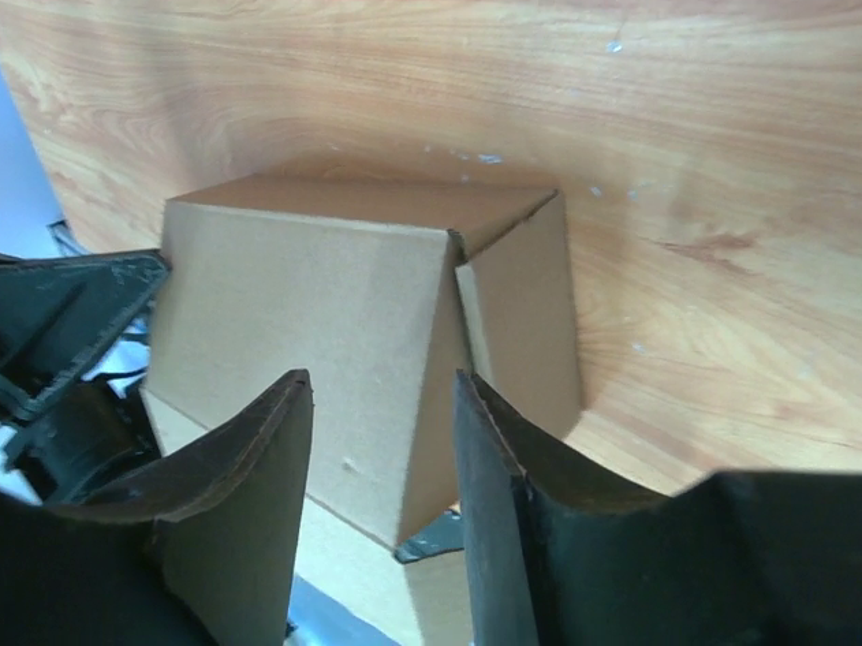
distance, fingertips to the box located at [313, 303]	4.9 cm
